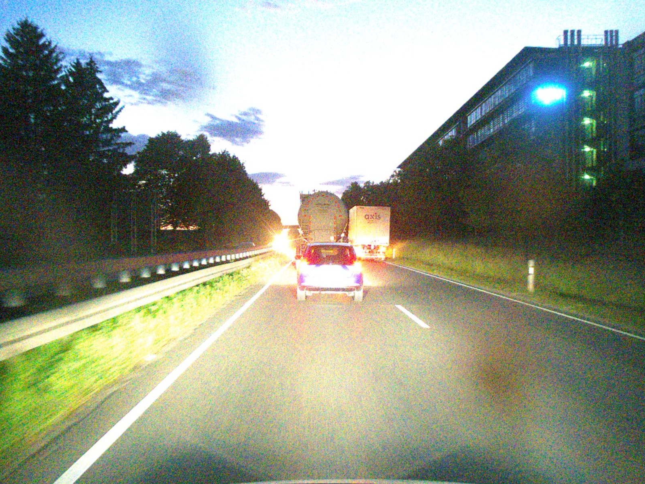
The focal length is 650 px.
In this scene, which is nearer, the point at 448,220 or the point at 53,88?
the point at 53,88

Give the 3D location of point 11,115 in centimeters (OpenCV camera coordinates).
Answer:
(-2493, -961, 5230)

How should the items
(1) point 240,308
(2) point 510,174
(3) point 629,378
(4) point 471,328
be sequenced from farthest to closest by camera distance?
(2) point 510,174 → (1) point 240,308 → (4) point 471,328 → (3) point 629,378

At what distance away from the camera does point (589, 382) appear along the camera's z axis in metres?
7.25

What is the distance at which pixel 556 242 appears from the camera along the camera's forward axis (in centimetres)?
4197

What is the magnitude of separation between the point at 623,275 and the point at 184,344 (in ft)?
50.4

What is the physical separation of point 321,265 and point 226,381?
27.6 feet

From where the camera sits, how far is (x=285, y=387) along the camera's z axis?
6739mm

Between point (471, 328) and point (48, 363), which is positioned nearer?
point (48, 363)

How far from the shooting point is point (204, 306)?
1292 centimetres

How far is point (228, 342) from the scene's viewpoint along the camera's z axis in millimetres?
9560

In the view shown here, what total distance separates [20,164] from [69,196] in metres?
4.44

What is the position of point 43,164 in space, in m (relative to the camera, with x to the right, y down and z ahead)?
(-22.67, -5.97, 53.07)

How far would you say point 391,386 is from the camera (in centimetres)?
686

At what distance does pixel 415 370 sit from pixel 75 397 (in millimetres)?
3822

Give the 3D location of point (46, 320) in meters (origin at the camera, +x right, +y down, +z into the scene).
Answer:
(-2.72, 0.74, 6.45)

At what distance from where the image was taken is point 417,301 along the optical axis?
1675 cm

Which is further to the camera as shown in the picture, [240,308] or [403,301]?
[403,301]

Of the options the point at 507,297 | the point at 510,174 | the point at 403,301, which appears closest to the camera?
the point at 403,301

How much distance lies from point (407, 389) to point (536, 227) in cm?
5001

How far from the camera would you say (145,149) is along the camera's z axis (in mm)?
77615

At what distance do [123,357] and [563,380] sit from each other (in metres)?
4.96

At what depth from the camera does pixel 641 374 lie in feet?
25.3
